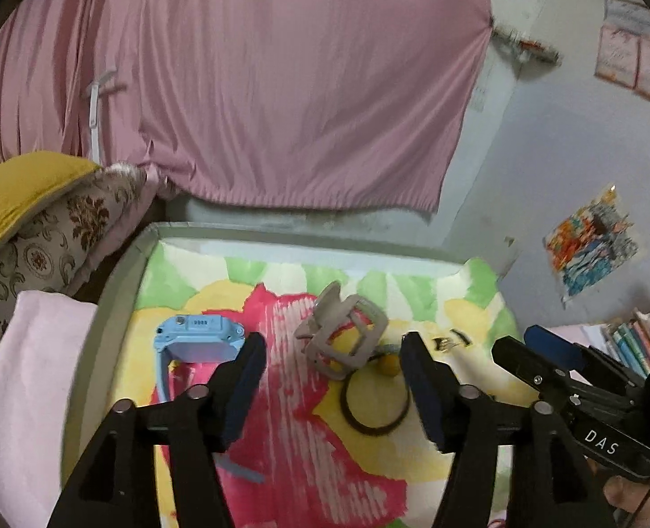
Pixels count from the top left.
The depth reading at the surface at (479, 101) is 90.9 centimetres.
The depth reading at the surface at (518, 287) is 90.0 centimetres.
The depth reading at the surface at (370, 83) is 84.3 centimetres.
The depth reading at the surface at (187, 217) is 112.7 centimetres.
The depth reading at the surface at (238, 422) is 7.4 centimetres.
